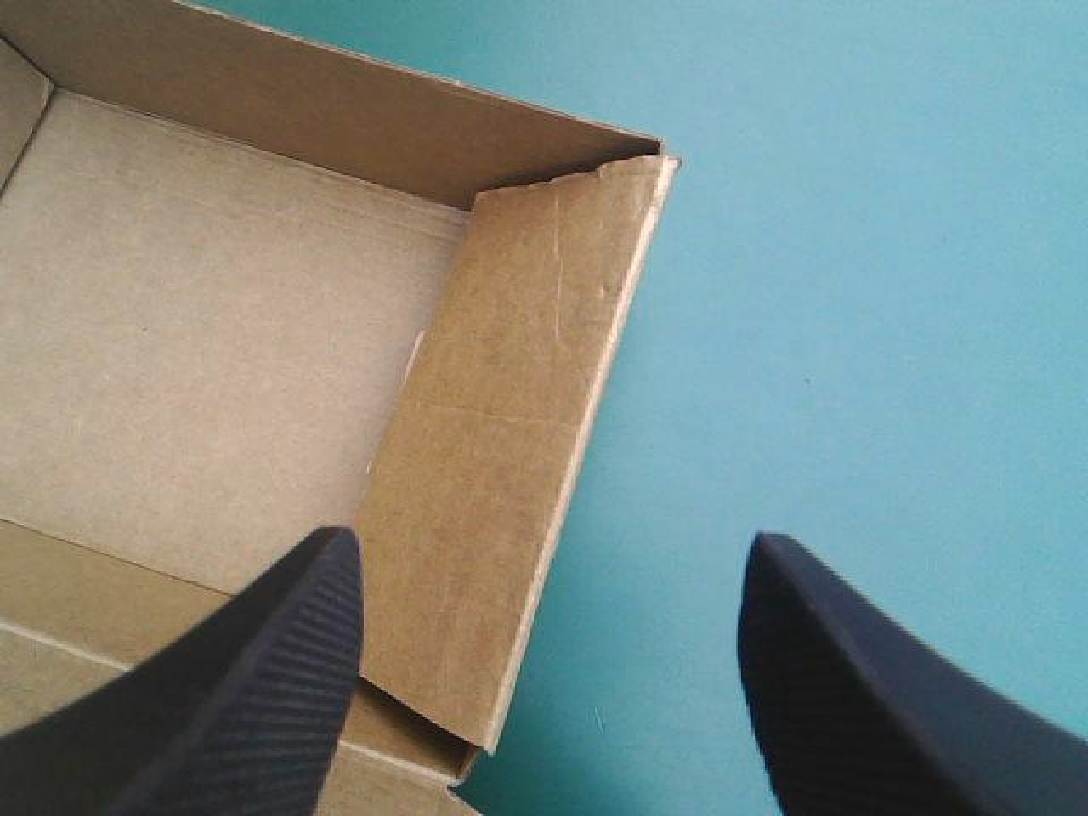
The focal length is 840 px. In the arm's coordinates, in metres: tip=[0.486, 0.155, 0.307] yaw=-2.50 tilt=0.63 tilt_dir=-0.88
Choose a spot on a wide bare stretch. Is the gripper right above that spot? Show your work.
Wide bare stretch: pixel (867, 306)
Where the gripper would land: (563, 594)
Error right in the image ≈ 0.127 m
Error up in the image ≈ 0.118 m
Image right, in the arm's axes = (cos(yaw), sin(yaw)) = (cos(-2.50), sin(-2.50)) = (-0.801, -0.598)
Image up, in the arm's axes = (-sin(yaw), cos(yaw)) = (0.598, -0.801)
Move = error right × image right + error up × image up = 0.127 × (-0.801, -0.598) + 0.118 × (0.598, -0.801) = (-0.031, -0.170) m
Target = tip + move = (0.486, 0.155) + (-0.031, -0.170) = (0.455, -0.015) m
Length of the move = √((-0.031)² + (-0.170)²) = 0.173 m
Lined up (within 0.02 m)? 0.173 ≥ 0.02, so no
